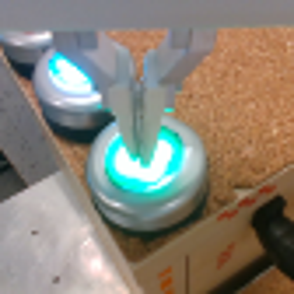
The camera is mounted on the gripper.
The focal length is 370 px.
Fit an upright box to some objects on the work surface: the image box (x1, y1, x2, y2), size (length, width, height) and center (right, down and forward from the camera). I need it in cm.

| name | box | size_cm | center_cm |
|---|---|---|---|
| silver round push light | [88, 116, 206, 231] | [6.4, 5.8, 3.9] | [0.1, 1.9, 20.9] |

